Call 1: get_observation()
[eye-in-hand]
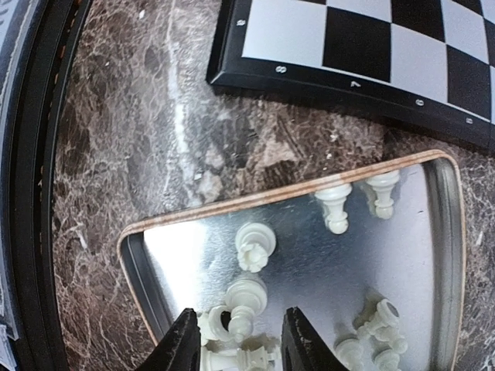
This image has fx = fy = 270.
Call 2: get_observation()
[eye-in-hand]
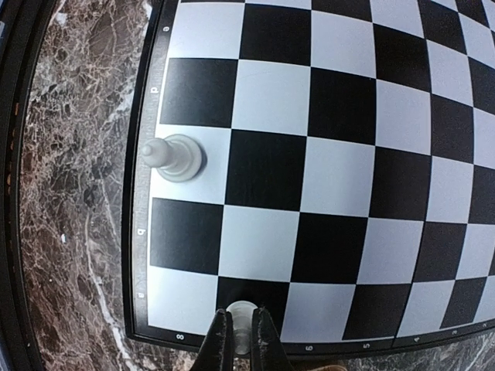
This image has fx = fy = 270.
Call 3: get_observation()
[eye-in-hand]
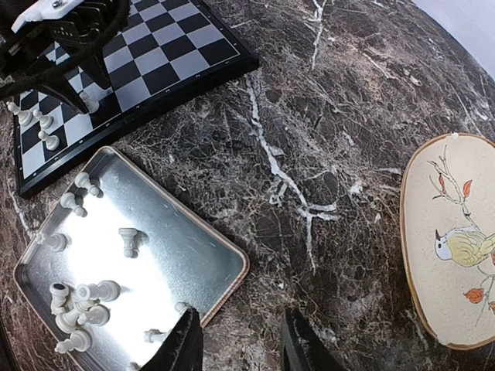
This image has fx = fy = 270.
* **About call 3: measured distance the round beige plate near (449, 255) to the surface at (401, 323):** 7 centimeters.
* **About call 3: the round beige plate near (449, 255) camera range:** 17 centimeters.
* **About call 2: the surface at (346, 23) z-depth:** 10 centimeters.
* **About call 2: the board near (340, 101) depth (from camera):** 10 centimeters.
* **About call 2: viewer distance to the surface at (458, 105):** 10 centimeters.
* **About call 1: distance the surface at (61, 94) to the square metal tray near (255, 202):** 13 centimeters.
